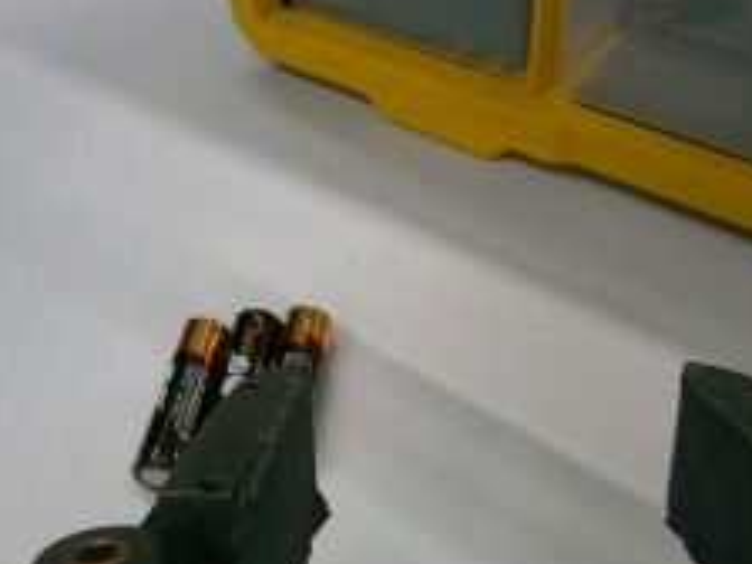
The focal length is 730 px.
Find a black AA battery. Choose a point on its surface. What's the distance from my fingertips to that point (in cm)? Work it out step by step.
Where the fingertips would meet: at (489, 414), depth ≈ 11.2 cm
Black AA battery: at (199, 360), depth ≈ 19.4 cm
Ahead = object depth - fingertip depth = 19.4 - 11.2 = 8.2 cm
Right of the fingertips ≈ -7.0 cm
Down from the fingertips ≈ -0.9 cm
Total distance = sqrt(ahead^2 + right^2 + down^2) = sqrt(8.2^2 + (-7.0)^2 + (-0.9)^2) = 10.8 cm
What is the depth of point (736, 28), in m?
0.20
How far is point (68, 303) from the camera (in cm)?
22.6
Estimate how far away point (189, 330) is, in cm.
20.1
